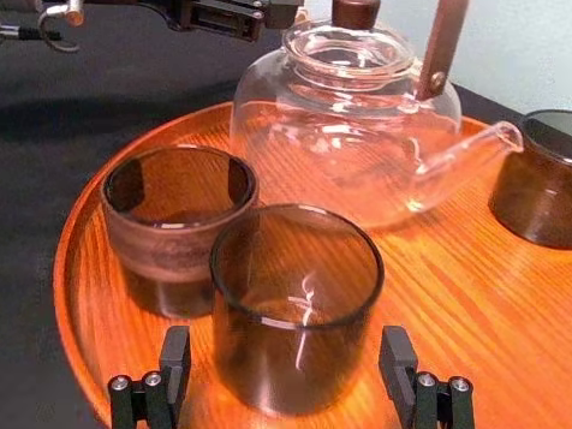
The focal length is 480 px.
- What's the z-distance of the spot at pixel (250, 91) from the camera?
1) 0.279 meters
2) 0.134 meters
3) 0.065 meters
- 1) 0.279 meters
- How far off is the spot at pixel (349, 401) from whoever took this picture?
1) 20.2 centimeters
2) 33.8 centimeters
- 1) 20.2 centimeters
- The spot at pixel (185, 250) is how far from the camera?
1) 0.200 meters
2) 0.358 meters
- 1) 0.200 meters
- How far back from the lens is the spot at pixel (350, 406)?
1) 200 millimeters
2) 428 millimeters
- 1) 200 millimeters
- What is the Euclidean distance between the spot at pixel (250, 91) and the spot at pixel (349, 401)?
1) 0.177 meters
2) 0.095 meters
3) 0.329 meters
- 1) 0.177 meters
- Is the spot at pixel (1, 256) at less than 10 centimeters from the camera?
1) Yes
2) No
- 2) No
